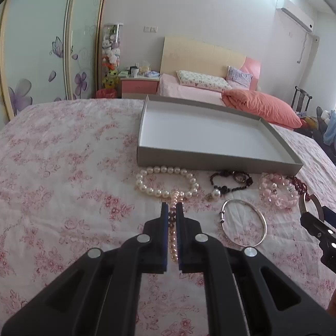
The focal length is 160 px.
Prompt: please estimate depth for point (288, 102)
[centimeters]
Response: 222.8 cm

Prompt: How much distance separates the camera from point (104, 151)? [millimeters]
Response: 233 mm

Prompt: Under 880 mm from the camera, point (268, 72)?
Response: no

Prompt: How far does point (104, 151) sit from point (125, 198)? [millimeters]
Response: 94 mm

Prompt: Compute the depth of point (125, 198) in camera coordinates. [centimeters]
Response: 18.1 cm

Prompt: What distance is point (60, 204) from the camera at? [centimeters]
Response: 15.6 cm

